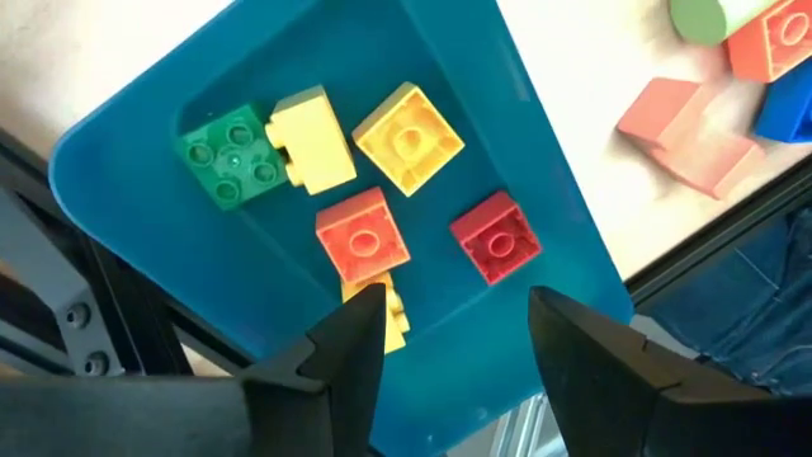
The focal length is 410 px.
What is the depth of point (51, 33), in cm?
14.1
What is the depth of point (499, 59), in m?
0.12
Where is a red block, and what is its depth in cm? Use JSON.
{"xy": [495, 235], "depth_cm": 19.0}
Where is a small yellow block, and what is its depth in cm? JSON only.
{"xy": [404, 135], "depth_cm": 16.1}
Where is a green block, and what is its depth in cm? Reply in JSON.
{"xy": [230, 156], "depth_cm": 15.1}
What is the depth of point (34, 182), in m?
0.14
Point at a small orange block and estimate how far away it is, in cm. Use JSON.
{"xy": [770, 43], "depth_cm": 18.2}
